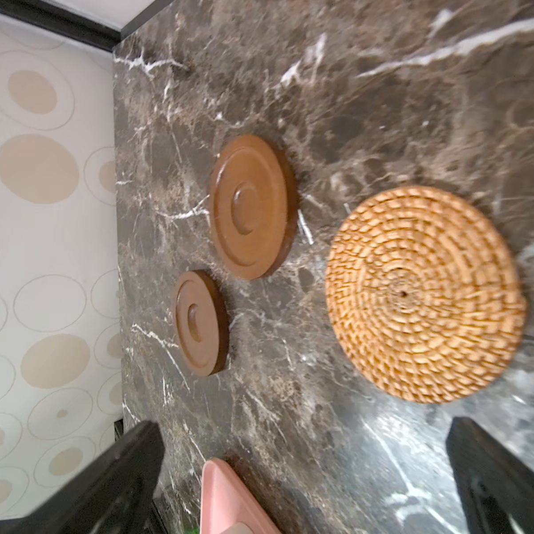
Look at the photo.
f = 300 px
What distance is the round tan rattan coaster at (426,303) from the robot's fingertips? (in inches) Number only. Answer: 3.6
